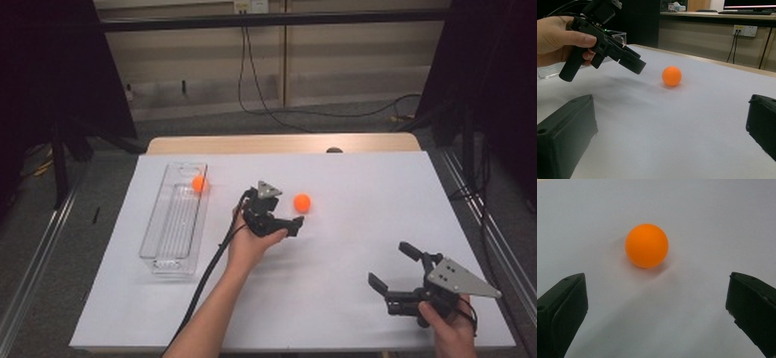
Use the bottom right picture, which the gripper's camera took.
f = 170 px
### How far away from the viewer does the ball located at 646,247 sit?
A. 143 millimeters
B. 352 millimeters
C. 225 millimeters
A. 143 millimeters

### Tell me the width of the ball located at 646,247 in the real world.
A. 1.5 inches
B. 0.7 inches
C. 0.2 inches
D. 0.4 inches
A. 1.5 inches

